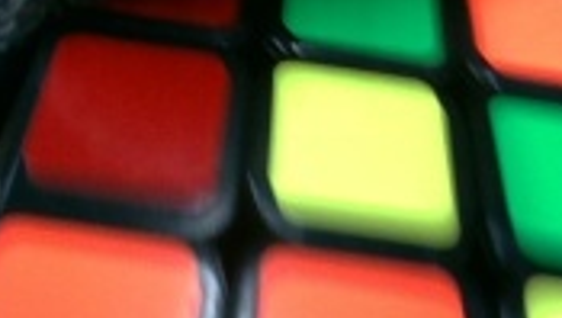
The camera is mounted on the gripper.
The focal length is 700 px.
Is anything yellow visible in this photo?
Yes, there is.

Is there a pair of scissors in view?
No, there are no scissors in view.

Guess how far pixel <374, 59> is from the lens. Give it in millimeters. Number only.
81

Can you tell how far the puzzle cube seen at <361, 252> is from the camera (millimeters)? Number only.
67

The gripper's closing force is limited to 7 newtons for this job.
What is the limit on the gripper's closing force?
The closing force is limited to 7 newtons.

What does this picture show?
It shows a blurry close-up of part of a puzzle cube with brightly coloured squares separated by black gaps.

